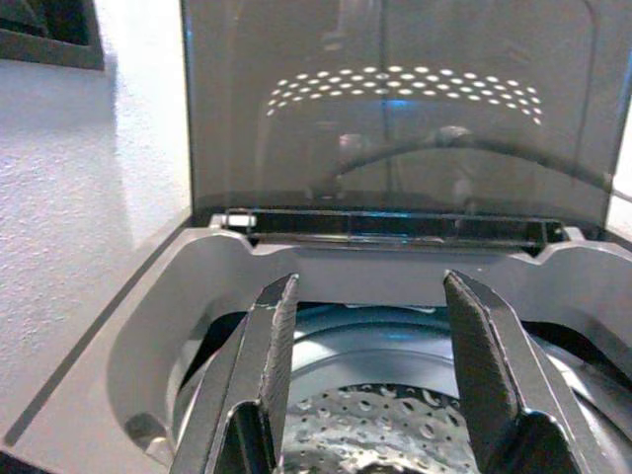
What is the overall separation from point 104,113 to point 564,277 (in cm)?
57.0

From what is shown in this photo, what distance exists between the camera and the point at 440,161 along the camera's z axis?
0.414 meters

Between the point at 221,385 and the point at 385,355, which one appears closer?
the point at 221,385

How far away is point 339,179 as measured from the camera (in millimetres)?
422

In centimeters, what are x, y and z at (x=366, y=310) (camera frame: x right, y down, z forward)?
(5.7, 8.6, 47.7)

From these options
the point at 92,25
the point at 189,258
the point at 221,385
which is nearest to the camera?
the point at 221,385

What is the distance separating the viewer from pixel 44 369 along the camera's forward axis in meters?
0.217

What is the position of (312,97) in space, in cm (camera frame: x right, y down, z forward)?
(-0.6, -13.6, 39.1)

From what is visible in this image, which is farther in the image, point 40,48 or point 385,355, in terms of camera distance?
point 385,355

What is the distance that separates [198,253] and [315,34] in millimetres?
229

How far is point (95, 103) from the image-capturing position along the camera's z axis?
49.8cm

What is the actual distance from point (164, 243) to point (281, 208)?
0.126 metres

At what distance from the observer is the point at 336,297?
436 mm

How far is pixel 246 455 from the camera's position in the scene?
7.2 centimetres

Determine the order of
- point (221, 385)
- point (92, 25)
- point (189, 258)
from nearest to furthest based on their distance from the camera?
point (221, 385) → point (189, 258) → point (92, 25)

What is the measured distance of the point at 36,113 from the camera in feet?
1.304

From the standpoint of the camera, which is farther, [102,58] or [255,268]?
[102,58]

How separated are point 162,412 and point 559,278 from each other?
14.55 inches

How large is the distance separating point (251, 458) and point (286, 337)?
25mm

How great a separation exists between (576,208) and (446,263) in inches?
5.74

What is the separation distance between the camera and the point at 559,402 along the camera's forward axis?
0.214ft

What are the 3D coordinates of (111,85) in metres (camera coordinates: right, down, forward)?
(-0.273, -0.201, 0.530)

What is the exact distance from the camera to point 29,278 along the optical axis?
39.8 cm
